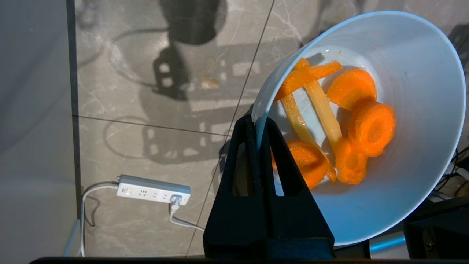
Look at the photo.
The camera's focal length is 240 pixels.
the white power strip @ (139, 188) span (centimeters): 21
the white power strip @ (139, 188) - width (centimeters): 6
